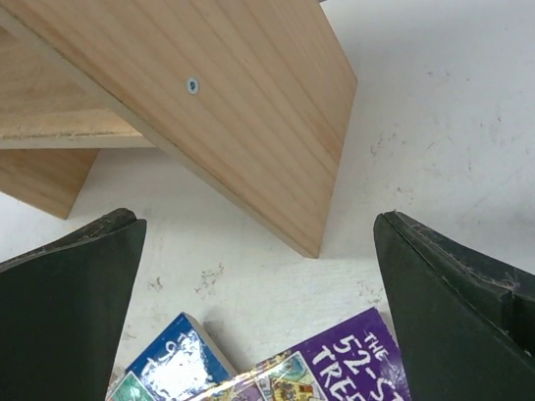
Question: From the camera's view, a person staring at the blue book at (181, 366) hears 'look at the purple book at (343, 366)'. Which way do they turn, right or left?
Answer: Right.

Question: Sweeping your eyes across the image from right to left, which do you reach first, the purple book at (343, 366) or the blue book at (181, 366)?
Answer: The purple book.

